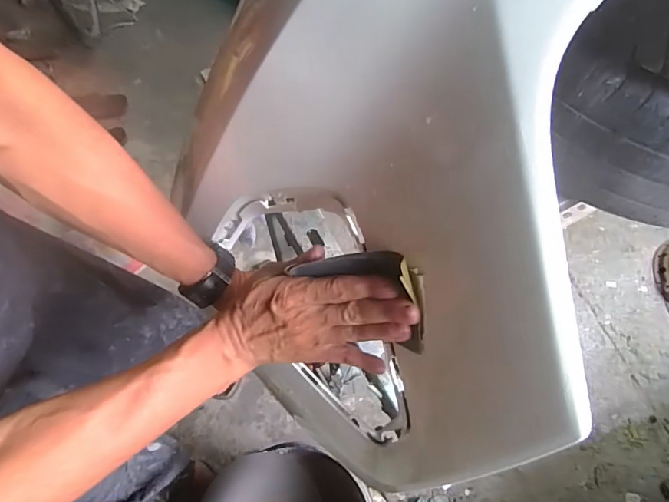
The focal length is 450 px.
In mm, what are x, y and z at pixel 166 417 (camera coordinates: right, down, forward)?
(-133, 133, 369)

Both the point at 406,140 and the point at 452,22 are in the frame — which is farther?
the point at 406,140

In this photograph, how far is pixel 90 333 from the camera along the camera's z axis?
0.697 meters

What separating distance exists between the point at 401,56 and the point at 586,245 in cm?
131.9

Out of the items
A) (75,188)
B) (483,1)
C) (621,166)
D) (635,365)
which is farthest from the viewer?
(635,365)

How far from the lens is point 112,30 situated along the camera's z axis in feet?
6.290

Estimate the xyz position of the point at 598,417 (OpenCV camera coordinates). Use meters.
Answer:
(0.679, 0.428, 1.132)

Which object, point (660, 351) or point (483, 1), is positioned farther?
point (660, 351)

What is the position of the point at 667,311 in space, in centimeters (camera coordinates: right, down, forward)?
(96.0, 17.4, 126.3)

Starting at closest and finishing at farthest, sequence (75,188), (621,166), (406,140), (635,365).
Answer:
(406,140) → (75,188) → (621,166) → (635,365)

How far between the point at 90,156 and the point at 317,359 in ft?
0.784

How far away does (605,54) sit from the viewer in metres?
0.393

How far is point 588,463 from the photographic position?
1091mm

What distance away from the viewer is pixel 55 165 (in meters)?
0.334

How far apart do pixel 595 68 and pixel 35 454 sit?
21.59 inches

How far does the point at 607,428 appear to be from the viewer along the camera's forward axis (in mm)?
1117

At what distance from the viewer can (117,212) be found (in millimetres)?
372

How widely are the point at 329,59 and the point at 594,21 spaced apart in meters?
0.241

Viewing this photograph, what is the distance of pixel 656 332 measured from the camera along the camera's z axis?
1.232 meters

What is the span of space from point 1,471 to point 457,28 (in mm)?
401

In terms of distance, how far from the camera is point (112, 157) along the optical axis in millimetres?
361

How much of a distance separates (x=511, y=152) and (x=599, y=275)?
50.39 inches

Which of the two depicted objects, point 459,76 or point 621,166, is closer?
point 459,76
